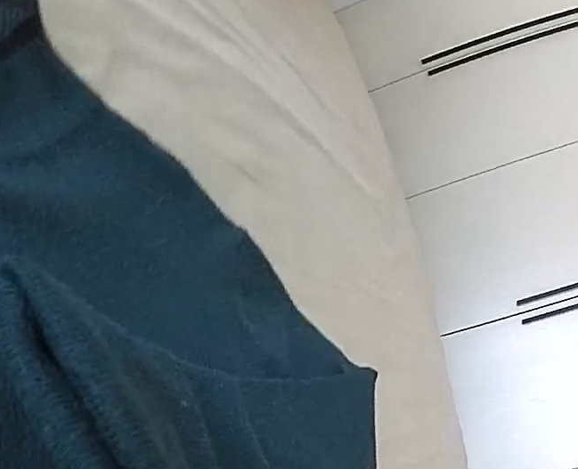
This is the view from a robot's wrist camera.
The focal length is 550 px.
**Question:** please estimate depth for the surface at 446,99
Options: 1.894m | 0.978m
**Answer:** 1.894m

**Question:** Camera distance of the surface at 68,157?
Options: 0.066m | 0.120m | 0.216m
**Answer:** 0.216m

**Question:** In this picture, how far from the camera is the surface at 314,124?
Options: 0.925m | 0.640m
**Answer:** 0.640m

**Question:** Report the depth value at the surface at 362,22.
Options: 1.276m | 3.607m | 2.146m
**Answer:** 2.146m

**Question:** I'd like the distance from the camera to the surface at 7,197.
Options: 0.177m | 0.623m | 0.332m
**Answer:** 0.177m

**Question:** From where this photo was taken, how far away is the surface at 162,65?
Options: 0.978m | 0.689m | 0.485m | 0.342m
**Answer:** 0.342m

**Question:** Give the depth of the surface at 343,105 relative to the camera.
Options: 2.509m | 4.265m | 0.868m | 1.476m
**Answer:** 0.868m

